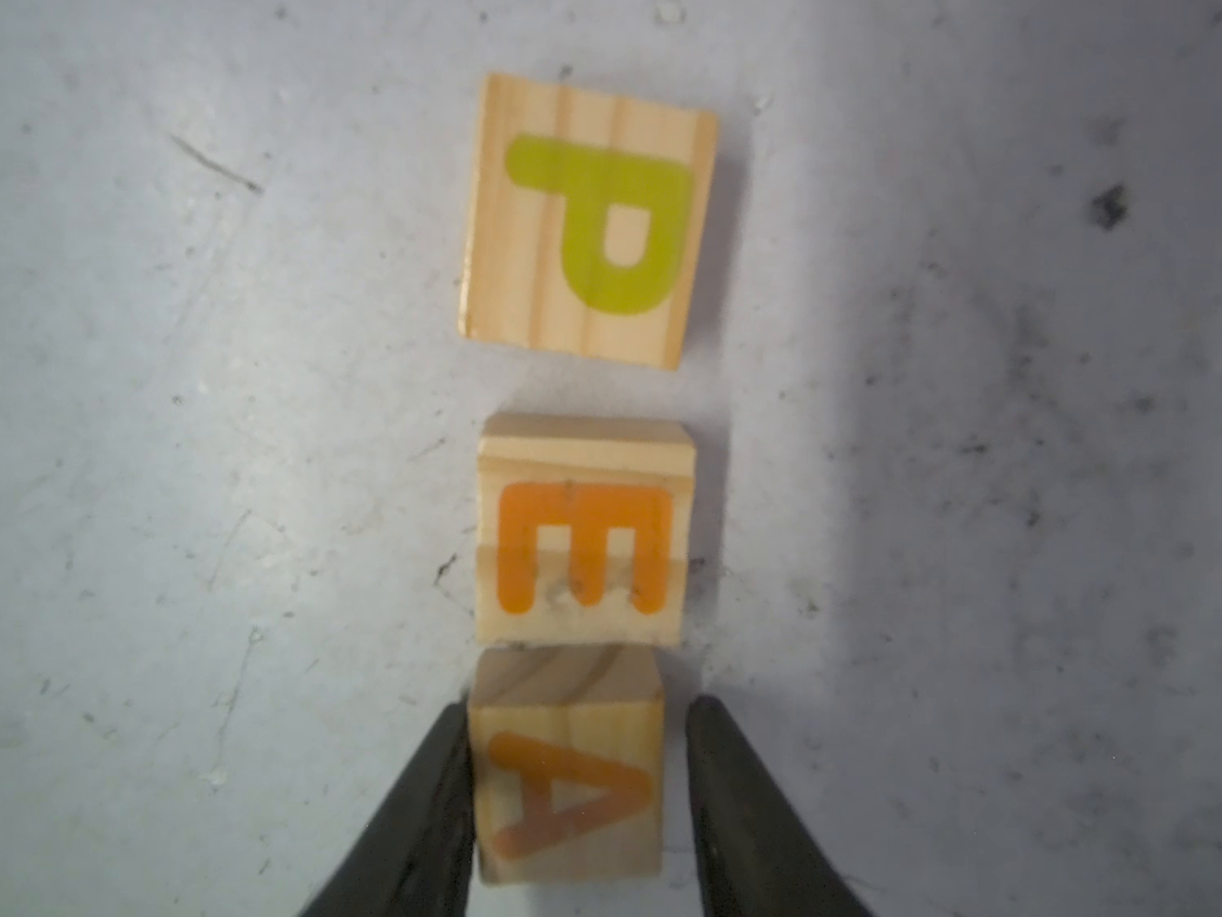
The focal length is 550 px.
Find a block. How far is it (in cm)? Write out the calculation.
Pixel: (590, 167)
Opposite edges: (470, 204), (700, 239)
Span in the image = √((700 − 470)² + (239 − 204)²) = 233 px
Real span ≈ 2.9 cm
Depth = focal length × real span ÷ span in the image = 550 × 2.9 ÷ 233 = 6.8 cm
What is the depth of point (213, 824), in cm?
10.0
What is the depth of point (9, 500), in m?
0.09
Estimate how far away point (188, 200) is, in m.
0.08
